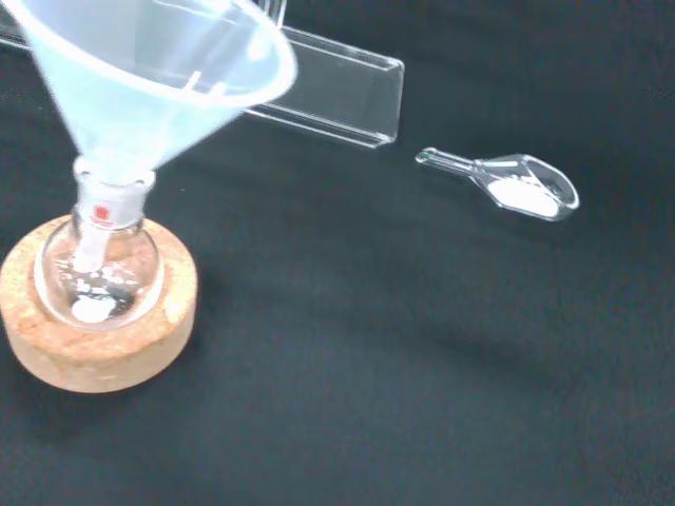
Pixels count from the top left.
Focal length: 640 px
Does this frame include the weighing funnel? (Y/N) Y
So how far away from us is the small flask located at (98, 276) in this picture? Approximately 25.0 cm
